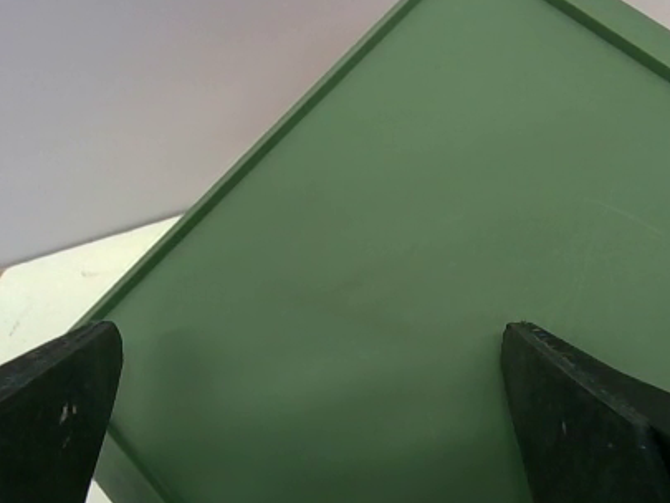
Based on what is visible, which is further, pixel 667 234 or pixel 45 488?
pixel 667 234

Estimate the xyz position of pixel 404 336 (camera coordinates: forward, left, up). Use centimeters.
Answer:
(14.8, -1.6, -2.0)

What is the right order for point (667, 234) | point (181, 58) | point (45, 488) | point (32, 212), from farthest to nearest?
point (32, 212) > point (181, 58) > point (667, 234) > point (45, 488)

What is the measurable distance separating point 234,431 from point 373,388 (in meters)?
0.034

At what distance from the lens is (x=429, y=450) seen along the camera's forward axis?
0.461 feet

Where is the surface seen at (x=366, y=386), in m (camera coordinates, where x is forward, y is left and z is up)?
(0.147, -0.007, -0.031)

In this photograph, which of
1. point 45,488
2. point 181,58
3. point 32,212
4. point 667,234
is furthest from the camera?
point 32,212

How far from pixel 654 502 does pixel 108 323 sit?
11.2cm

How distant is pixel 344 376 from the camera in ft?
0.487

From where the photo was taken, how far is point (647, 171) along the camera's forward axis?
0.491 ft

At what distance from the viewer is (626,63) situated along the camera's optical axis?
0.157 metres

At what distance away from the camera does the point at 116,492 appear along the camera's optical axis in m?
0.150

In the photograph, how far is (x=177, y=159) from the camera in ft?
1.177

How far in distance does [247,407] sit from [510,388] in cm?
6.1

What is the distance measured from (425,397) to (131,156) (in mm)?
252

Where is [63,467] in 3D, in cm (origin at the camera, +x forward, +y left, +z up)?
(11.9, 5.1, -4.0)

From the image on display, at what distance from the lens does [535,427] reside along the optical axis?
0.129 metres

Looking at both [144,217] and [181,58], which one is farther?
[144,217]

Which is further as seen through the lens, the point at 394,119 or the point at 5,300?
the point at 5,300

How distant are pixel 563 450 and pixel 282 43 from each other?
22.2cm

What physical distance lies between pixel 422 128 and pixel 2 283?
1.216 ft

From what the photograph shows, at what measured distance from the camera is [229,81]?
0.989 ft

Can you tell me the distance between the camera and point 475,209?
0.155 metres
